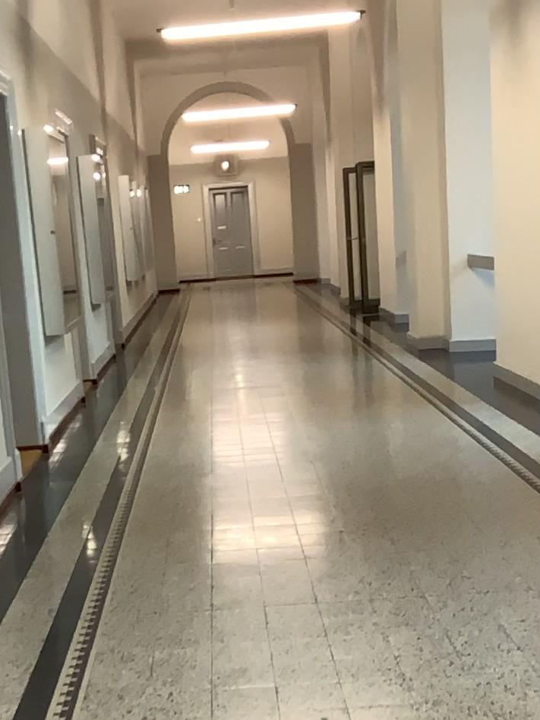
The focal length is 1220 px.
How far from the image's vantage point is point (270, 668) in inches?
152

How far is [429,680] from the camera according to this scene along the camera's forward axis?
146 inches

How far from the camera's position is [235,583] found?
4.77m

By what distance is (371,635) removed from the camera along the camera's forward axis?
163 inches
